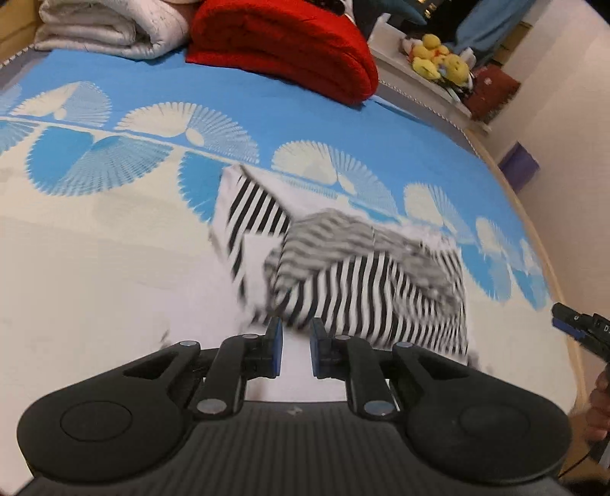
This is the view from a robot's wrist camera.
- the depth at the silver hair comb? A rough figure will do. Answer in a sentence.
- I can't tell, because I don't see any silver hair comb.
- How far does the camera sit from the folded red blanket? A rough figure will do. Answer in a sentence.
- The range from the camera to the folded red blanket is 60 centimetres.
